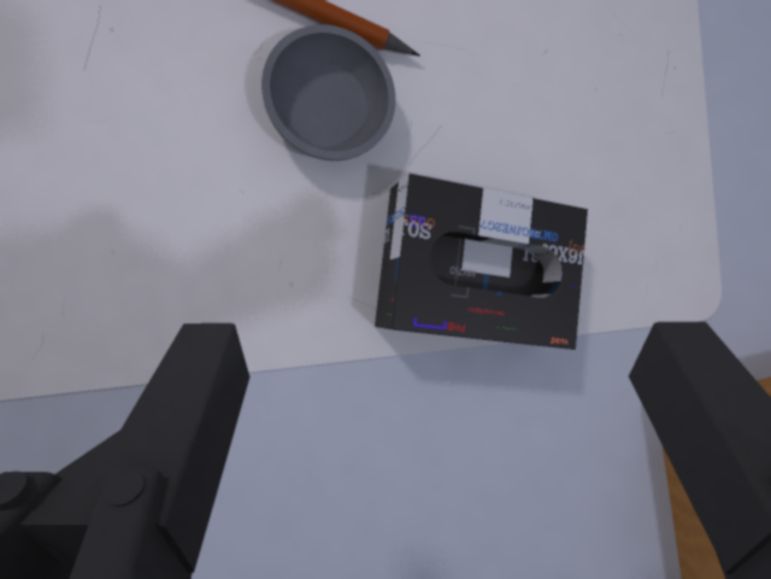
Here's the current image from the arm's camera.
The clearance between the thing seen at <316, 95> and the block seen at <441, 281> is 1.6 centimeters.
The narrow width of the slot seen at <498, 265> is 2.1 centimeters.
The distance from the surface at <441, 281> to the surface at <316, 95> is 9.1 centimeters.
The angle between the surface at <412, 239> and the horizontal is 0°.
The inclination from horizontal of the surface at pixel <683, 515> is 90°.
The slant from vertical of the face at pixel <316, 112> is 90°.
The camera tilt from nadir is 16°.
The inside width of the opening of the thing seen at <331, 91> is 4.6 centimeters.
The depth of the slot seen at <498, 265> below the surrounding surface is 1.2 centimeters.
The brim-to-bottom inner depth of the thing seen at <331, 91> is 1.2 centimeters.
